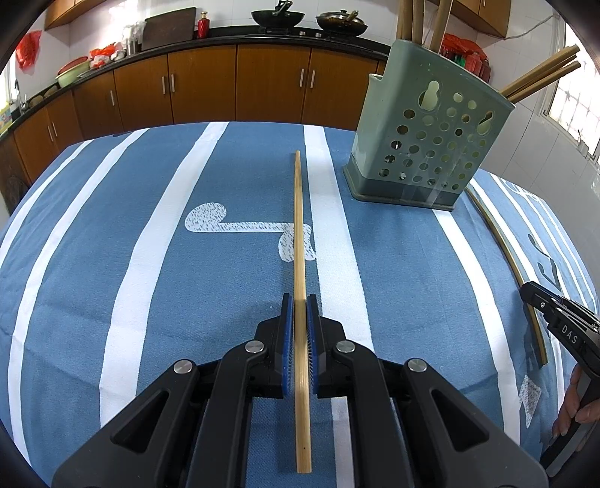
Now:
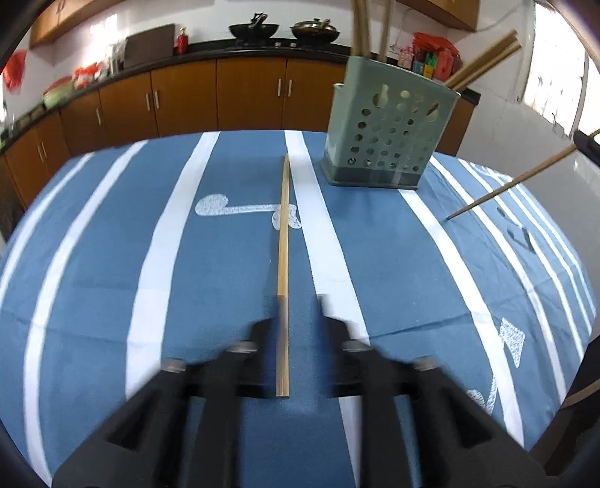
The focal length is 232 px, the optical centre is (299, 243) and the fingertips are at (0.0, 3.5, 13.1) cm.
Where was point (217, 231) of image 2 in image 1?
[209, 255]
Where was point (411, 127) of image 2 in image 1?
[458, 139]
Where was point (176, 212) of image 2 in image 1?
[162, 223]
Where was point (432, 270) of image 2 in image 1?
[460, 307]
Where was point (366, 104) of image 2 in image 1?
[410, 104]
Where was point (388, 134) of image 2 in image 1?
[432, 144]
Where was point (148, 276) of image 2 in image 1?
[124, 305]
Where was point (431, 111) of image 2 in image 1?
[483, 121]
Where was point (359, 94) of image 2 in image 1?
[403, 90]
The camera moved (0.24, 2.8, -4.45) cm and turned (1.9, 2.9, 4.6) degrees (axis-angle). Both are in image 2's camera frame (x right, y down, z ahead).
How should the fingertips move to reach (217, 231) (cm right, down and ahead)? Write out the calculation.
Same point in image 1: (209, 255)
Lens distortion: small
With the camera's turn undone = (209, 255) rotated by (-1.9, -2.9, -4.6) degrees = (197, 271)
Shift in y = 271 - 231 = 40 px
Pixels from centre = 271 - 243 = 28 px
Depth = (focal length * move down - pixels from centre * move ahead) / shift = (232 * 2.8 - 28 * (-4.45)) / 40 = (649.6 - (-124.6)) / 40 = 774.2 / 40 = 19.4 cm
Right of the camera: about -7.1 cm
Down from the camera: about -1.0 cm
From the fingertips = (right, down, depth) - fingertips = (-7.1, -1.0, 19.4) - (0.0, 3.5, 13.1) = (-7.1, -4.5, 6.3) cm
Would the fingertips close on that exact spot? no
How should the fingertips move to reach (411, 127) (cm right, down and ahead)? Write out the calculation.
Same point in image 1: (458, 139)
Lens distortion: too large to triangulate
Depth by eye: about 20.4 cm
Right of the camera: about 11.9 cm
Down from the camera: about -12.3 cm
From the fingertips = (right, down, depth) - fingertips = (11.9, -12.3, 20.4) - (0.0, 3.5, 13.1) = (11.9, -15.8, 7.3) cm
Would the fingertips close on that exact spot? no
